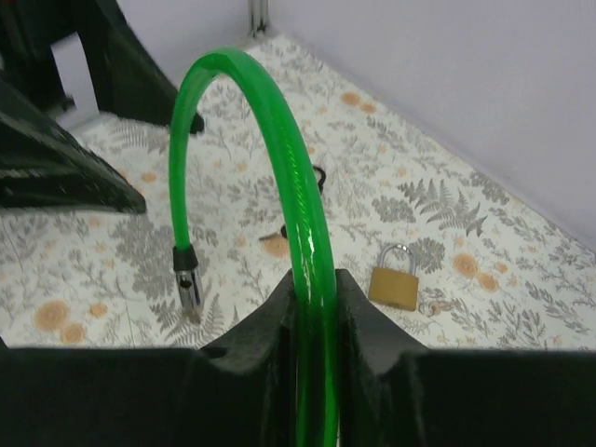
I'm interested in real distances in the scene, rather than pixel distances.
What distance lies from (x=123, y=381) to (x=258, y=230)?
579 mm

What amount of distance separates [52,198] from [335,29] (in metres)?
0.701

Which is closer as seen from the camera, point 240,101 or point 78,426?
point 78,426

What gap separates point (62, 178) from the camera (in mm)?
203

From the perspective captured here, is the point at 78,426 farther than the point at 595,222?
No

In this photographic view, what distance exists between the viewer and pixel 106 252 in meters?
0.576

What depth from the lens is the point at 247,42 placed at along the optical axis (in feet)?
2.920

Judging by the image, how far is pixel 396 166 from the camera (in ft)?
2.291

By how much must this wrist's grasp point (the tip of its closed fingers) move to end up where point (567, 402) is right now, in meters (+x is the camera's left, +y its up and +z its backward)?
(-0.014, 0.006, 0.119)

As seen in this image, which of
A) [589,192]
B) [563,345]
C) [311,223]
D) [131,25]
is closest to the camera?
[311,223]

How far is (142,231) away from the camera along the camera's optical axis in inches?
23.52

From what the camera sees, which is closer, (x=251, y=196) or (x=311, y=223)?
(x=311, y=223)

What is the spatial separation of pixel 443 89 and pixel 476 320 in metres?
0.387

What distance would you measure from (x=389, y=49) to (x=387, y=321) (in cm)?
71.7

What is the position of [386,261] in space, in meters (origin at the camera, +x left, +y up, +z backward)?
(-0.132, -0.056, -0.596)

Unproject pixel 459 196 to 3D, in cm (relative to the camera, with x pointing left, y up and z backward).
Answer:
(-27.5, 4.5, -67.0)

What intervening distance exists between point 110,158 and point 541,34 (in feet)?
2.168

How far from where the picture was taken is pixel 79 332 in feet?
1.689

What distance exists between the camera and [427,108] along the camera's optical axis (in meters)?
0.725

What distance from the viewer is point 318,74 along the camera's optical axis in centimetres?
81.6

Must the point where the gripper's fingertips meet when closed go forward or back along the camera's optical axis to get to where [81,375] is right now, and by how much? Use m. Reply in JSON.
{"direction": "back", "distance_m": 0.115}

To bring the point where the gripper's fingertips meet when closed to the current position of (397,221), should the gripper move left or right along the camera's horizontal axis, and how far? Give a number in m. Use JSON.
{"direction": "right", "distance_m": 0.151}

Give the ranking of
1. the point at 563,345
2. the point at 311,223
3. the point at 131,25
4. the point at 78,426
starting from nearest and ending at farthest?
1. the point at 78,426
2. the point at 311,223
3. the point at 563,345
4. the point at 131,25

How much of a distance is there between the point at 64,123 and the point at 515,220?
2.592 ft

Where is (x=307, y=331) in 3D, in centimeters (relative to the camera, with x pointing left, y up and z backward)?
(-0.3, -3.1, -11.5)

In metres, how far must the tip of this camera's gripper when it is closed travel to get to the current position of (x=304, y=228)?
0.038

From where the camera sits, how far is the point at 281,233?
604 mm
